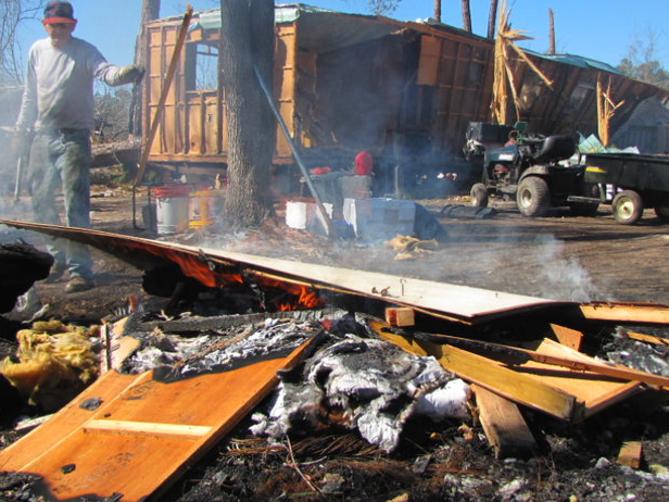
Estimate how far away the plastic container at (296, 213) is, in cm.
614.5
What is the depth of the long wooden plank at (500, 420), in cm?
192.6
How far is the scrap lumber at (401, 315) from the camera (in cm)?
236.7
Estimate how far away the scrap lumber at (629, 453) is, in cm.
190.3
